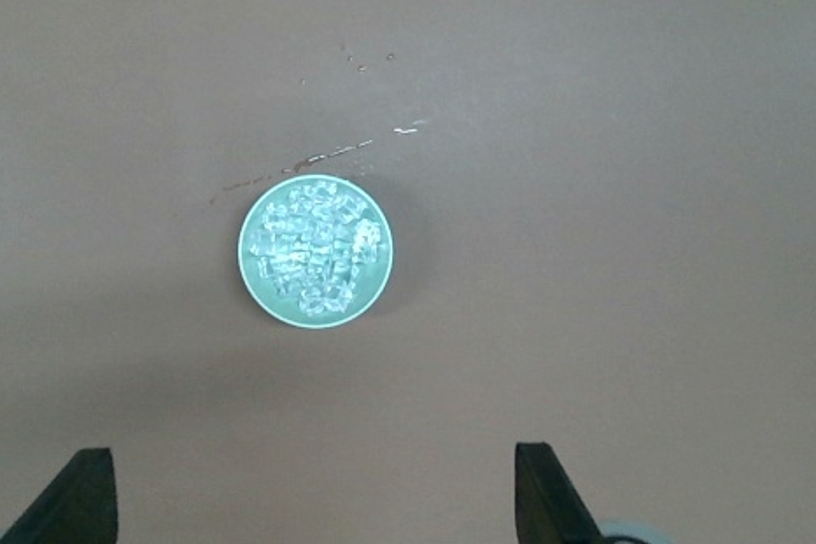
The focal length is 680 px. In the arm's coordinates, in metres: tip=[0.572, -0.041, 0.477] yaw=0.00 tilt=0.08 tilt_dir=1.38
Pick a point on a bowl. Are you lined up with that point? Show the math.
Bowl: at (256, 287)
Going straight down, the gripper lands at: (336, 260)
Gap right in the image ~ -0.072 m
Gap up in the image ~ -0.022 m
Image right, in the arm's axes = (cos(yaw), sin(yaw)) = (cos(0.00), sin(0.00)) = (1.000, 0.000)
Image up, in the arm's axes = (-sin(yaw), cos(yaw)) = (0.000, 1.000)
Move = gap right * image right + gap up * image up = -0.072 * (1.000, 0.000) + (-0.022) * (0.000, 1.000) = (-0.072, -0.022) m
Goal = tip + move = (0.572, -0.041) + (-0.072, -0.022) = (0.500, -0.063) m
Distance to move = sqrt((-0.072)**2 + (-0.022)**2) = 0.075 m
Lined up (within 0.02 m)? 0.075 >= 0.02, so no
